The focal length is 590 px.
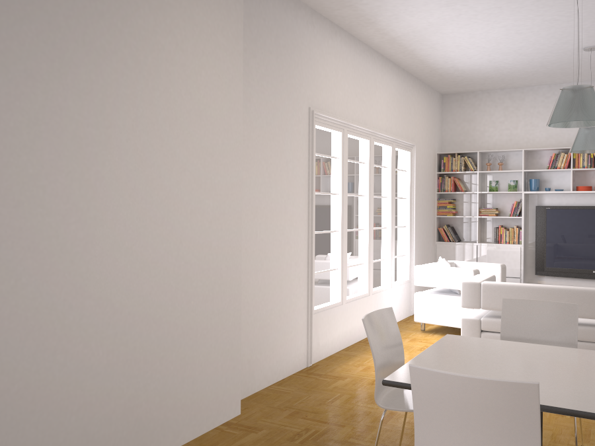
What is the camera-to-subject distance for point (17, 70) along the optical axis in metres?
2.69

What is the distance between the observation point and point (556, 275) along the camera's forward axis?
9.05 metres

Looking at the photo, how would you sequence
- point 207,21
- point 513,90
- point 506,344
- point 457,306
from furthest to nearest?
point 513,90, point 457,306, point 207,21, point 506,344

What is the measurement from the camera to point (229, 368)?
4250 millimetres

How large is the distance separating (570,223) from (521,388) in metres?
7.59

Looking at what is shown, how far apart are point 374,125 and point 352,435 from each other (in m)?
4.19

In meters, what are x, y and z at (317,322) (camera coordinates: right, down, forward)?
(0.19, 1.00, 5.90)

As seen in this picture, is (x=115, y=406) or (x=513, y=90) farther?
(x=513, y=90)

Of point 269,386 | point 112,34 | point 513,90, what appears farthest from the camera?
point 513,90

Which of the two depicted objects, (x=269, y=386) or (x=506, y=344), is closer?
(x=506, y=344)

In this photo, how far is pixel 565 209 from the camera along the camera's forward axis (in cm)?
896

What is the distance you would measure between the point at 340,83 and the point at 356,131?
659mm

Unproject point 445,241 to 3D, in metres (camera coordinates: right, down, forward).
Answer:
(2.43, 0.30, 9.69)

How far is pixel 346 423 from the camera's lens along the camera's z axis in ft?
13.9

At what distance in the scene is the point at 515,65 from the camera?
7.94 meters

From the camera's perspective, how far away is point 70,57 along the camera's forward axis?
9.69ft

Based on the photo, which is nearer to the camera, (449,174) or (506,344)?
(506,344)

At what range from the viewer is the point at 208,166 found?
399 cm

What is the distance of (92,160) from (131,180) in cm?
31

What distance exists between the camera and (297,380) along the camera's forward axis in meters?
5.28

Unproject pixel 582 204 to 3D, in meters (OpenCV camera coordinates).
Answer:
(4.29, -0.28, 8.92)

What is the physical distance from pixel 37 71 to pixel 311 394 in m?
3.30

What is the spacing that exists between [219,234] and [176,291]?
580 mm
